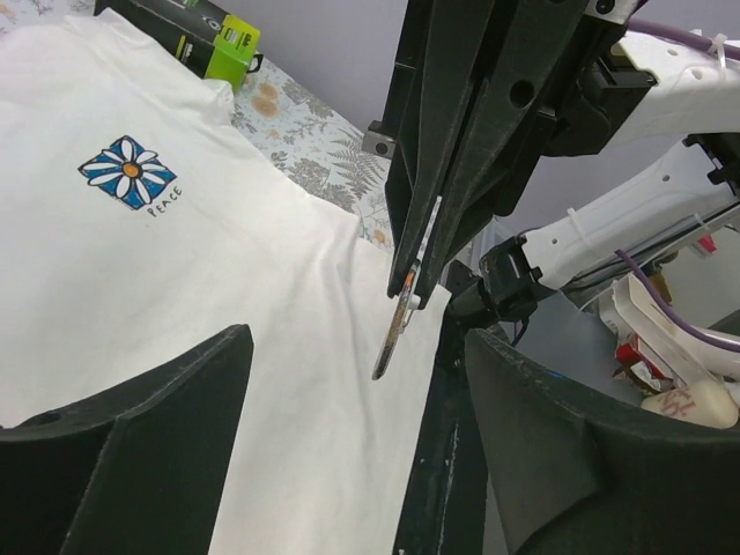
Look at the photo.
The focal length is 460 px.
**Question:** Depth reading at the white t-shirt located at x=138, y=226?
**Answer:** 43.9cm.

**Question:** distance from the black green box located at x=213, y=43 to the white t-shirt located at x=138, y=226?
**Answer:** 28.4cm.

